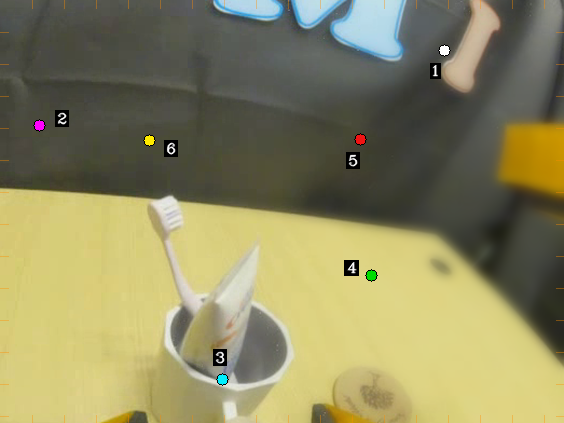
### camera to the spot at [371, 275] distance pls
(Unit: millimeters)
529 millimeters

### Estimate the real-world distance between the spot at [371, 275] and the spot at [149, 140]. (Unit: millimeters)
462 millimeters

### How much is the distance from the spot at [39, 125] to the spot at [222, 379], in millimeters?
580 millimeters

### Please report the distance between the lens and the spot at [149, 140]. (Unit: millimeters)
580 millimeters

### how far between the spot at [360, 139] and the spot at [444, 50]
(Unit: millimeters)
344 millimeters

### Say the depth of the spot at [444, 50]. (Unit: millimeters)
658 millimeters

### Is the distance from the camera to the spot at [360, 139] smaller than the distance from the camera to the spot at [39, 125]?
no

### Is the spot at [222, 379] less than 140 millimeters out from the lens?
no

